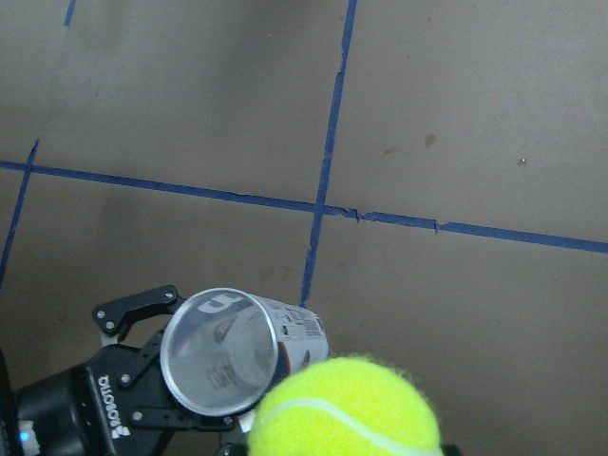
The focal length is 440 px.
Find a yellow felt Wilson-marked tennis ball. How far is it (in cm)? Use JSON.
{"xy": [345, 406], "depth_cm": 15.5}
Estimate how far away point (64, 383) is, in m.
0.272
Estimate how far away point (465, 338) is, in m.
0.434
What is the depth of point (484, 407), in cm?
42.1
